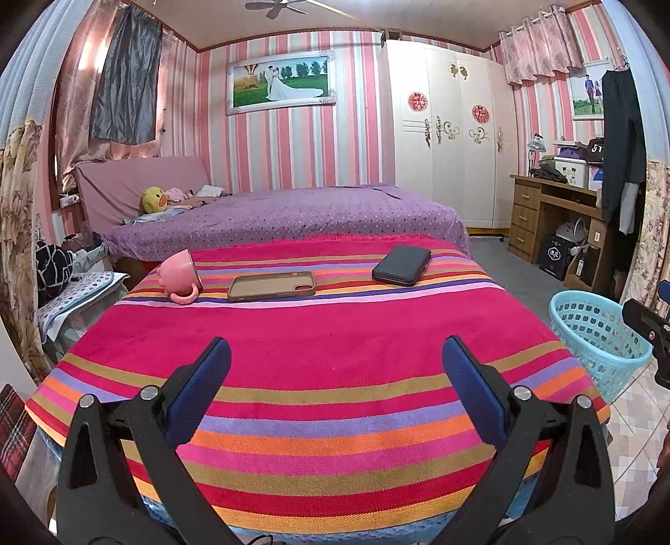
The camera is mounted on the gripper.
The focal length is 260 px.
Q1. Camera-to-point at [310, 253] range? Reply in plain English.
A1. The depth is 0.55 m.

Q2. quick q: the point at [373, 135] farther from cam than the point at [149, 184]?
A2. Yes

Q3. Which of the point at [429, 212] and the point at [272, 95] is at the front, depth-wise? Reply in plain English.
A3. Looks like the point at [429, 212].

